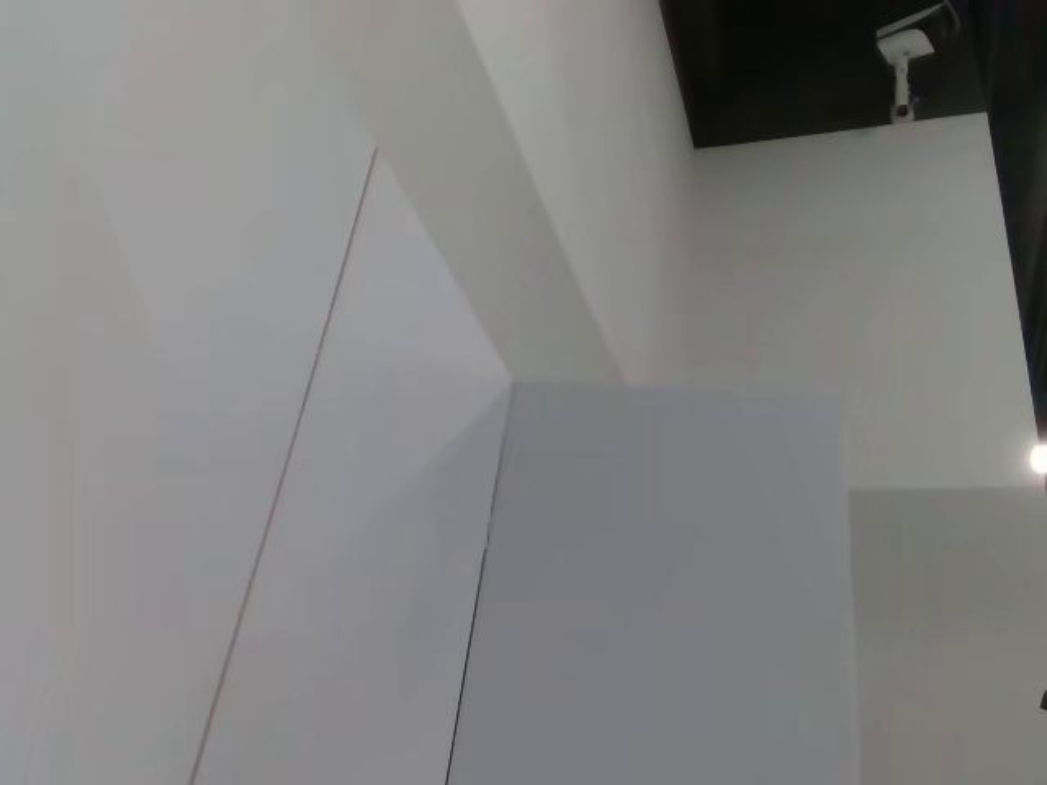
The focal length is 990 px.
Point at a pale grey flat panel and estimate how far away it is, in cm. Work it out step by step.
Position in the image: (671, 587)
Edges: (483, 584), (849, 584)
Span in pixels = 849 - 483 = 366 px
Actual span ≈ 38.0 cm
Distance = focal length × actual span / span in pixels = 990 × 38.0 / 366 = 102.8 cm
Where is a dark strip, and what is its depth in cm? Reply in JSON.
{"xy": [818, 66], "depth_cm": 249.9}
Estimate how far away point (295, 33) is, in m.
0.808
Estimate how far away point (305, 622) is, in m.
0.773
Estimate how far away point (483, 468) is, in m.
1.125
